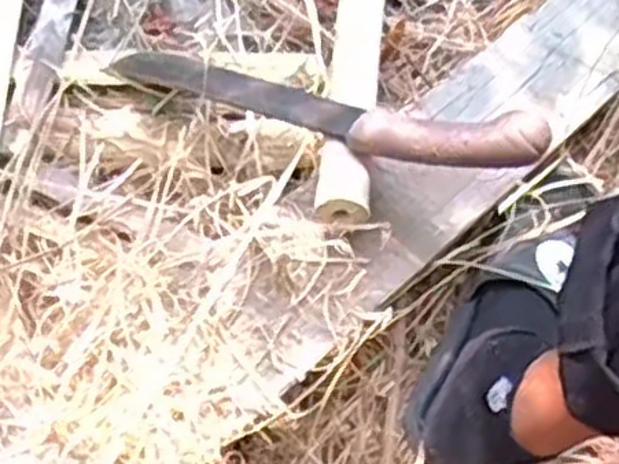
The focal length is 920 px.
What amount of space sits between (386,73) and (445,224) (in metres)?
0.237

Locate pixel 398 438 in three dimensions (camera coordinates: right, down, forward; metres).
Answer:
(0.068, 0.157, 0.704)

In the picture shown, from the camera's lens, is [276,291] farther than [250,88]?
No

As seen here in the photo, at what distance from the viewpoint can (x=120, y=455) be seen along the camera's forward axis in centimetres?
56.1

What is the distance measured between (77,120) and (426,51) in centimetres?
33.2

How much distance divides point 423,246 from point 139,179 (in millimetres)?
253

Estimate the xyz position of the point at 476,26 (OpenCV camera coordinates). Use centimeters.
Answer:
(16.4, -20.1, 89.6)

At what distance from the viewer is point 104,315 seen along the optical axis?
1.894 ft

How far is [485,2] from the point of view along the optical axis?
3.036 ft

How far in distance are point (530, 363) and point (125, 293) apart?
269 mm

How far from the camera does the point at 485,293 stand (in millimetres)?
700

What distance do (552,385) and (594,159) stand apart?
0.901ft

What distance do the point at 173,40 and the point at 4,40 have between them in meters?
0.149

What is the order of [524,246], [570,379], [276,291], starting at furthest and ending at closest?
[524,246]
[276,291]
[570,379]

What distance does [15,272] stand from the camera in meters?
0.686

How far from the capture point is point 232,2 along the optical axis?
87.3cm

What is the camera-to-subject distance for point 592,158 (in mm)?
785

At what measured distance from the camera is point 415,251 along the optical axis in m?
0.680

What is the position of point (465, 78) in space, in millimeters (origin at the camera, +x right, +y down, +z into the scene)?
(126, -123, 737)

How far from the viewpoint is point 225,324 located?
0.606 m

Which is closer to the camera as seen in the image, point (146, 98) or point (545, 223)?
point (545, 223)

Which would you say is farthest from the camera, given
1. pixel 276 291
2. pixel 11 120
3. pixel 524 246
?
pixel 11 120

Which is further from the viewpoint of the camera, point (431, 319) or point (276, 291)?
point (431, 319)
